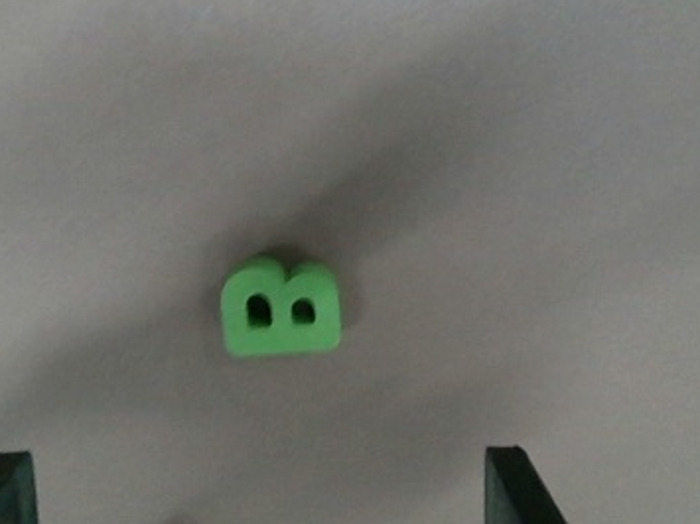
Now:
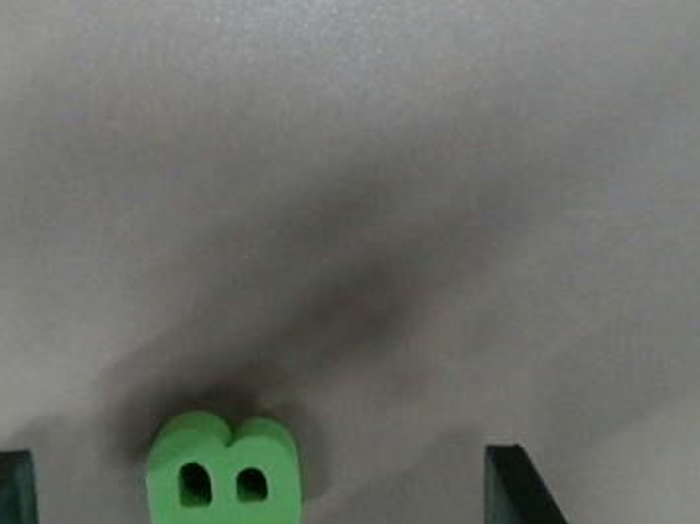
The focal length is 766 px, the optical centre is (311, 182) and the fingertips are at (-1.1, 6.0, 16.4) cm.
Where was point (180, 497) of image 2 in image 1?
[247, 320]
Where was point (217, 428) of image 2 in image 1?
[277, 268]
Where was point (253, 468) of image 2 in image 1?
[304, 299]
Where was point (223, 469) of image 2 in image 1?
[281, 299]
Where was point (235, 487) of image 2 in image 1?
[290, 313]
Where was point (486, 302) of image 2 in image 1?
[497, 171]
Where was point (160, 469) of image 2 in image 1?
[232, 299]
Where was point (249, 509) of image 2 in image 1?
[300, 330]
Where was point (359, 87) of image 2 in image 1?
[394, 1]
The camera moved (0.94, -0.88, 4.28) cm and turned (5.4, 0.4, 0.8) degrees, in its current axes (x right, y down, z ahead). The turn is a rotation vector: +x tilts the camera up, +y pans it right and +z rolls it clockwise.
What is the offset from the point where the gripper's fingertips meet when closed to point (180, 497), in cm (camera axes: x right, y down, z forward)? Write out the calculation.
In image 1: (247, 320)
Lens distortion: small
With the camera's turn undone = (247, 320) rotated by (-5.4, -0.4, -0.8) degrees = (243, 397)
Parallax in y = 397 − 497 = -100 px
Pixels from centre = 397 − 182 = 215 px
Depth = (focal length × move down − pixels from centre × move ahead) / parallax = (766 × (-0.88) − 215 × 4.28) / (-100) = (-674.08 − 920.2) / (-100) = -1594.28 / (-100) = 15.9 cm
Right of the camera = (x − centre x) × depth / focal length = (180 − 311) × 15.9 / 766 = -2.7 cm
Down from the camera = (y − centre y) × depth / focal length = (497 − 182) × 15.9 / 766 = 6.5 cm
From the fingertips = (right, down, depth) − fingertips = (-2.7, 6.5, 15.9) − (-1.1, 6.0, 16.4) = (-1.6, 0.5, -0.5) cm
Between the fingers? yes
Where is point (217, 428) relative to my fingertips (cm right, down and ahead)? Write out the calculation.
In image 1: (277, 268)
Lens distortion: small
With the camera's turn undone = (277, 268) rotated by (-5.4, -0.4, -0.8) degrees = (273, 343)
Parallax in y = 343 − 428 = -85 px
Pixels from centre = 343 − 182 = 161 px
Depth = (focal length × move down − pixels from centre × move ahead) / parallax = (766 × (-0.88) − 161 × 4.28) / (-85) = (-674.08 − 689.08) / (-85) = -1363.16 / (-85) = 16.0 cm
Right of the camera = (x − centre x) × depth / focal length = (217 − 311) × 16.0 / 766 = -2.0 cm
Down from the camera = (y − centre y) × depth / focal length = (428 − 182) × 16.0 / 766 = 5.1 cm
From the fingertips = (right, down, depth) − fingertips = (-2.0, 5.1, 16.0) − (-1.1, 6.0, 16.4) = (-0.9, -0.9, -0.4) cm
Between the fingers? yes
